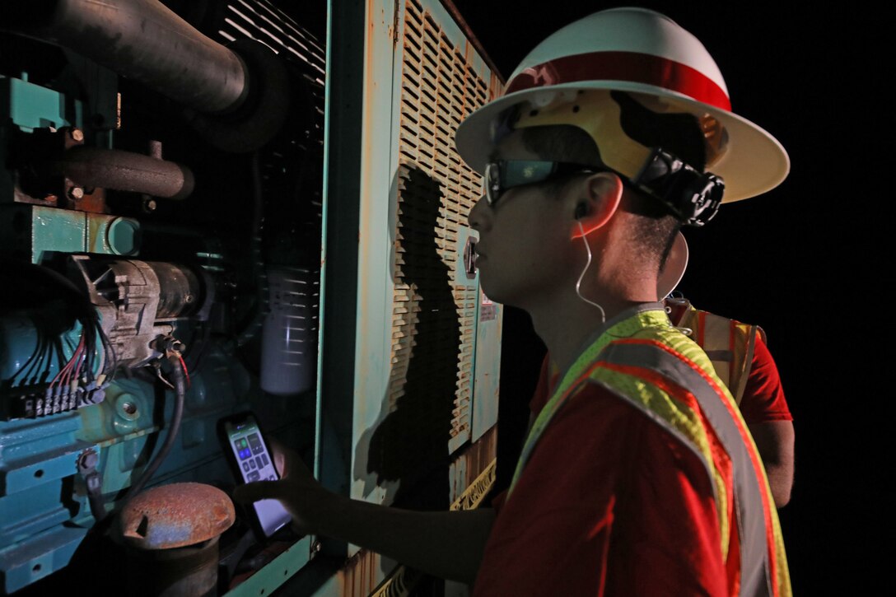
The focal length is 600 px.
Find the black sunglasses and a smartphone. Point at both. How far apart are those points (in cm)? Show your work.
Black sunglasses: at (525, 174), depth: about 57.3 cm
Smartphone: at (253, 468), depth: about 69.7 cm
Offset across the image: about 43.9 cm
Depth offset = 69.7 - 57.3 = 12.4 cm
Straight-line distance = sqrt(offset across the image^2 + depth offset^2) = sqrt(43.9^2 + 12.4^2) = 45.6 cm
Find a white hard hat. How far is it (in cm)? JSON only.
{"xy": [641, 75], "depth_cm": 54.0}
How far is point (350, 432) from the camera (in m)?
0.82
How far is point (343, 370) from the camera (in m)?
0.83
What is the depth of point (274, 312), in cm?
98.0
